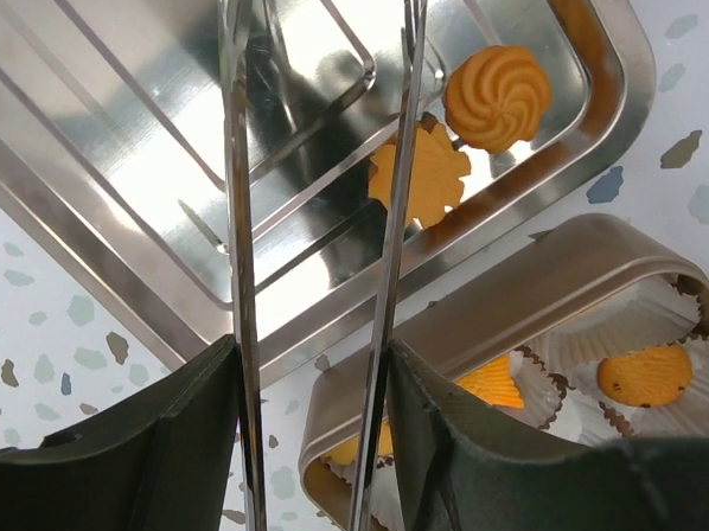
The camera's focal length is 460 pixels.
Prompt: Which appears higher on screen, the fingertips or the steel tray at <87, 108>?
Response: In the picture, the steel tray at <87, 108> appears higher than the fingertips.

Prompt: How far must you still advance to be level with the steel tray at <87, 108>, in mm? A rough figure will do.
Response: Around 109 millimetres to go.

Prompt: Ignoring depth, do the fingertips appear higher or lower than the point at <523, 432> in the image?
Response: The fingertips are higher in the image.

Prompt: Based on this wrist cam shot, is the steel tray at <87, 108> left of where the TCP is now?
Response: Yes.

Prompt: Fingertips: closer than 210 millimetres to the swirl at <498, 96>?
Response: Yes.

